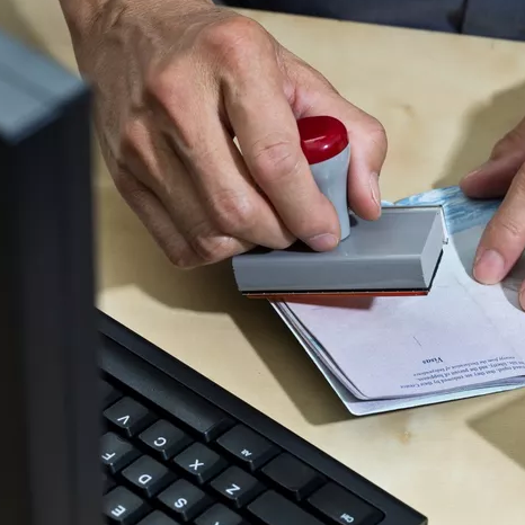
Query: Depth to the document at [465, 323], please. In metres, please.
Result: 0.768 metres.
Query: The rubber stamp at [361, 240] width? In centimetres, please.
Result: 9.5 centimetres.
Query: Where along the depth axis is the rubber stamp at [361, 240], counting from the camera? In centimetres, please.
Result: 75.1 centimetres.
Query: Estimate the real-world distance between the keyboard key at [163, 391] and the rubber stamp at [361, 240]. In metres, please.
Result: 0.121 metres.
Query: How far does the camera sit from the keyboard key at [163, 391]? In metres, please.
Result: 0.680 metres.
